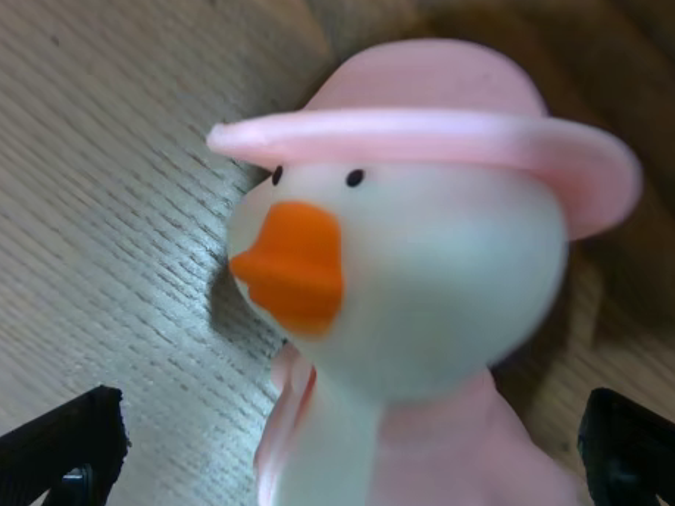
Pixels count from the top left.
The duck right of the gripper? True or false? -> true
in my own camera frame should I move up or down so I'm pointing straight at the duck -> That's a move up.
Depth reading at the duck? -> That's 5.7 centimeters.
